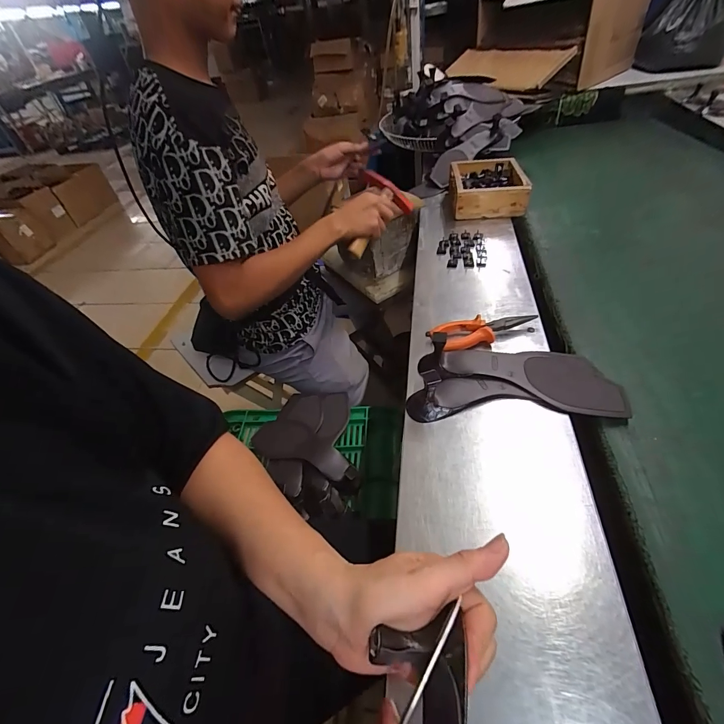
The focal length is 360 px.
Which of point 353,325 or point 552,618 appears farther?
point 353,325

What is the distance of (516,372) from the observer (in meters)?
0.471

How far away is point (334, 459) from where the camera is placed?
25.11 inches

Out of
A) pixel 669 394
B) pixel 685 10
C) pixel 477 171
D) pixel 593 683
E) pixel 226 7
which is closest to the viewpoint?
pixel 593 683

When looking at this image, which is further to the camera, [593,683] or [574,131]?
[574,131]

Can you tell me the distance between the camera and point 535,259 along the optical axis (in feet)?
2.301

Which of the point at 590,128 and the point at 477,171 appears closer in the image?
the point at 477,171

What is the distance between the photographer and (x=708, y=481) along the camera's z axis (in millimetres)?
385

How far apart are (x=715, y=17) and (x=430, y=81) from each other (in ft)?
3.594

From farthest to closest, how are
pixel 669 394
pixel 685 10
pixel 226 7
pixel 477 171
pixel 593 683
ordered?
pixel 685 10, pixel 477 171, pixel 226 7, pixel 669 394, pixel 593 683

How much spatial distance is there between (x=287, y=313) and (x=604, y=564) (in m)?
0.655

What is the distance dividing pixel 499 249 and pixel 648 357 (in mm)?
322

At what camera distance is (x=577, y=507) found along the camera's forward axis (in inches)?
14.19

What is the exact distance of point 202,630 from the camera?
0.194 meters

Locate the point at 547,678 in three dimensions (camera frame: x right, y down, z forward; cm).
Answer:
(14.5, 24.7, 27.9)

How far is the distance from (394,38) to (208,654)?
1.870m

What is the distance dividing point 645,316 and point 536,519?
0.393 metres

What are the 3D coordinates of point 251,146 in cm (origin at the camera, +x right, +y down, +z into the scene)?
(-20.3, -39.3, 65.4)

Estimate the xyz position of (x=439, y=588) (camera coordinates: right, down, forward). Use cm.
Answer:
(4.7, 13.7, 21.6)

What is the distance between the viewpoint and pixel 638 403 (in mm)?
446

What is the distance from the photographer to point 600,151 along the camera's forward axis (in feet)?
3.941

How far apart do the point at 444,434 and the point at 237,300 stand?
0.402 metres

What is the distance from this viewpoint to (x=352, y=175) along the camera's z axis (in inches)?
32.80
